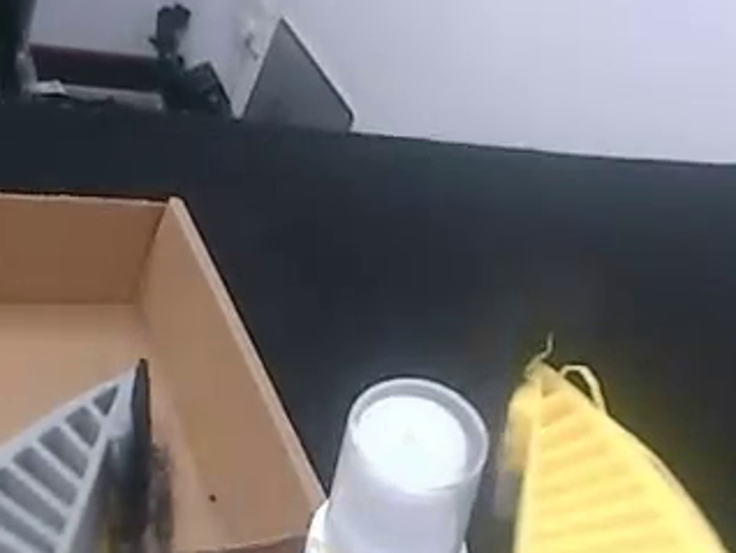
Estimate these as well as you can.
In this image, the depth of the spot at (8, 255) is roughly 387 mm.
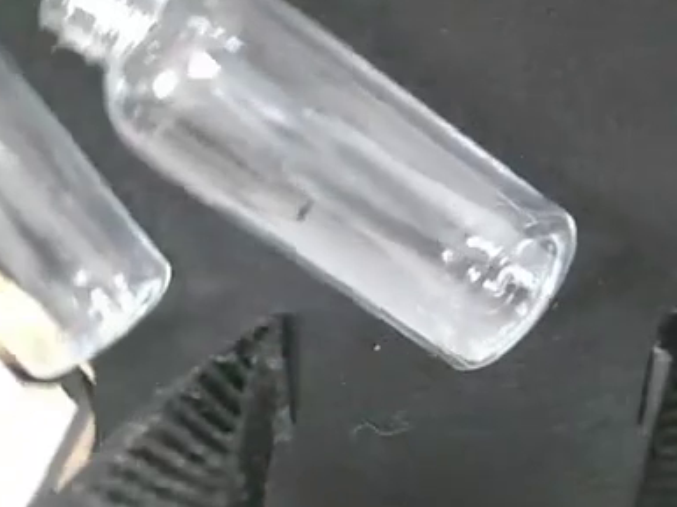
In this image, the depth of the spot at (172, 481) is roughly 96 mm.
